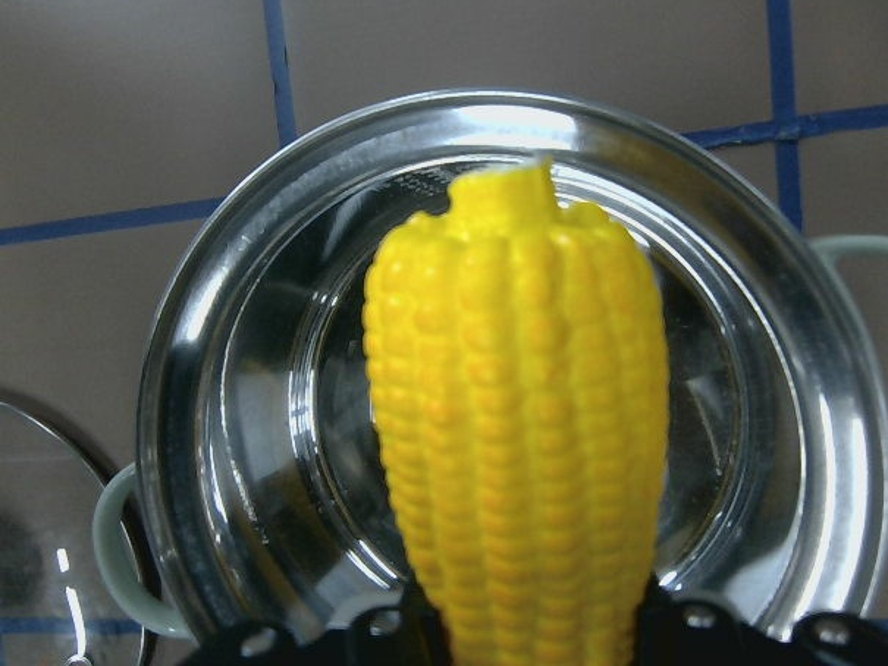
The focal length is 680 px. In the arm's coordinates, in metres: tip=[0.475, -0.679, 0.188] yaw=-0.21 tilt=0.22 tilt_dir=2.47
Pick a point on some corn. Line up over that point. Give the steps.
Corn: pixel (517, 361)
Where the gripper would land: (523, 561)
Error right in the image ≈ 0.007 m
Error up in the image ≈ 0.052 m
Image right, in the arm's axes = (cos(yaw), sin(yaw)) = (cos(-0.21), sin(-0.21)) = (0.978, -0.208)
Image up, in the arm's axes = (-sin(yaw), cos(yaw)) = (0.208, 0.978)
Move = error right * image right + error up * image up = 0.007 * (0.978, -0.208) + 0.052 * (0.208, 0.978) = (0.018, 0.049) m
Goal = tip + move = (0.475, -0.679) + (0.018, 0.049) = (0.493, -0.630) m
Length of the move = sqrt(0.018^2 + 0.049^2) = 0.052 m
Lined up to begin with (within 0.02 m)? 0.052 >= 0.02, so no
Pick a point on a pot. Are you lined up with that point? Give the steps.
Pot: pixel (256, 476)
Where the gripper would land: (523, 561)
Error right in the image ≈ -0.118 m
Error up in the image ≈ -0.004 m
Image right, in the arm's axes = (cos(yaw), sin(yaw)) = (cos(-0.21), sin(-0.21)) = (0.978, -0.208)
Image up, in the arm's axes = (-sin(yaw), cos(yaw)) = (0.208, 0.978)
Move = error right * image right + error up * image up = -0.118 * (0.978, -0.208) + (-0.004) * (0.208, 0.978) = (-0.116, 0.021) m
Goal = tip + move = (0.475, -0.679) + (-0.116, 0.021) = (0.359, -0.658) m
Length of the move = sqrt((-0.116)^2 + 0.021^2) = 0.118 m
Lined up (within 0.02 m)? 0.118 >= 0.02, so no
